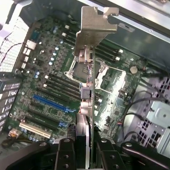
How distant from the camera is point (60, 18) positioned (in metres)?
0.346

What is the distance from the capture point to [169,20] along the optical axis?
39.6 centimetres

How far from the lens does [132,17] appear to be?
0.225 metres

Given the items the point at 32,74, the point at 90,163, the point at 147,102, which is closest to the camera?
the point at 90,163

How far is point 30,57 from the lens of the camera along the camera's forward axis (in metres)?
0.354

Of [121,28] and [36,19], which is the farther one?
[36,19]

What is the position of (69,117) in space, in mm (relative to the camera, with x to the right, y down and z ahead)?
(-41, 86, 375)

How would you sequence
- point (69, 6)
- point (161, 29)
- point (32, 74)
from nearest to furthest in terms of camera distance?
point (161, 29) → point (69, 6) → point (32, 74)

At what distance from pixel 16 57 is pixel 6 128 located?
0.191 m

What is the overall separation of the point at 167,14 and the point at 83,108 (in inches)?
15.65

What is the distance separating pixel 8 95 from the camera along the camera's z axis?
0.305 meters

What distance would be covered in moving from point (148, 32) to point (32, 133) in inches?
13.69

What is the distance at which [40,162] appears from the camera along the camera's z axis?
0.091 metres

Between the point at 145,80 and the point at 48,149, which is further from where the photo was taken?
the point at 145,80

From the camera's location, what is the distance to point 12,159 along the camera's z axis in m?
0.078

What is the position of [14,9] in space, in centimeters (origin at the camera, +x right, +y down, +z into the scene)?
(-11.4, -12.3, 22.3)

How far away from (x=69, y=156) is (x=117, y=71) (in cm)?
32.1

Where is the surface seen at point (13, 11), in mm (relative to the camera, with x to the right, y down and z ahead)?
(-117, -120, 223)

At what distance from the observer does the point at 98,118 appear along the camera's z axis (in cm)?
38.3

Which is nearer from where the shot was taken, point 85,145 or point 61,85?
point 85,145

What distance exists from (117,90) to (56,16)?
0.230 m

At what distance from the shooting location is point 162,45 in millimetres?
257
